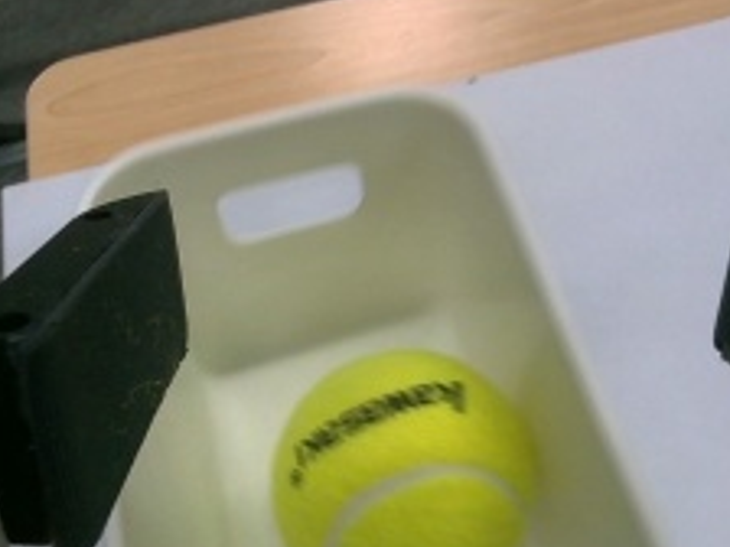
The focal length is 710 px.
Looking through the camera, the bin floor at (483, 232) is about 17.9 cm away.
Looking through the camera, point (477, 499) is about 15.7 cm away.
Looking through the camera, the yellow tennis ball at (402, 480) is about 15.5 cm away.
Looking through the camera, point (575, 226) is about 27.0 cm away.
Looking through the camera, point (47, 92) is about 36.9 cm away.
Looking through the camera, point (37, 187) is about 30.6 cm away.
